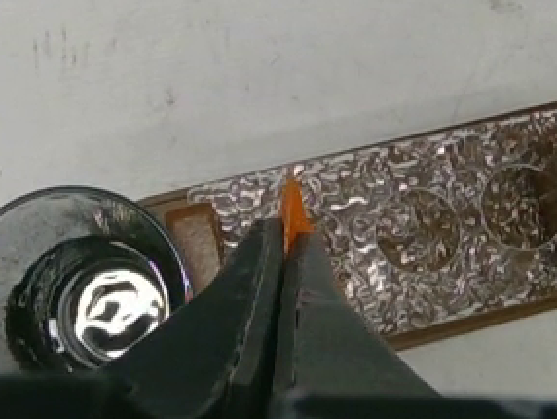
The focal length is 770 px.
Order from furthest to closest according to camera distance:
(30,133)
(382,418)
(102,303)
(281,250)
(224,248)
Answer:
1. (30,133)
2. (102,303)
3. (224,248)
4. (281,250)
5. (382,418)

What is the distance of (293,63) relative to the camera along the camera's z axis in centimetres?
41.6

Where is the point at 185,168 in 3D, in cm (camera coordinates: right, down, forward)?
(-4.8, -2.2, 40.6)

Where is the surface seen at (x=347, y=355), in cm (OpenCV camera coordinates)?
(0.8, 1.6, 8.6)

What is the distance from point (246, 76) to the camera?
0.41 meters

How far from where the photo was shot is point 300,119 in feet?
1.35

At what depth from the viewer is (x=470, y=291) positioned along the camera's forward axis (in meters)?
0.31

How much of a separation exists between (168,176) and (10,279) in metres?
0.13

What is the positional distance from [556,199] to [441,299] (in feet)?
0.21

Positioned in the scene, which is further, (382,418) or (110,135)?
(110,135)

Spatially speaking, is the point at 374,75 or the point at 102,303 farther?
the point at 374,75

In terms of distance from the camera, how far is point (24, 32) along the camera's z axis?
1.362ft

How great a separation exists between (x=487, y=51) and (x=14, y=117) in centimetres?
26.0

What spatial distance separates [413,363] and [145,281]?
5.62 inches

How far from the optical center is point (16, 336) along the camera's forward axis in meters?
0.30

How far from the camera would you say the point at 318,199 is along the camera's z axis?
0.31 m

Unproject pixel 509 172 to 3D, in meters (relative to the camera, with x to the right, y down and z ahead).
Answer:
(0.095, -0.015, 0.312)

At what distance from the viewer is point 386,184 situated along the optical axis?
0.31 metres

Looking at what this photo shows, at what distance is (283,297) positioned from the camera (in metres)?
0.11

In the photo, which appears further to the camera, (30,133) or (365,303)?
(30,133)

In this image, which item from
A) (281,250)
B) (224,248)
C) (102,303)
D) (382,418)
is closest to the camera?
(382,418)

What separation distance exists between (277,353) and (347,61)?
1.126 feet

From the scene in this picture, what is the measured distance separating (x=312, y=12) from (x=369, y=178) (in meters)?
0.15
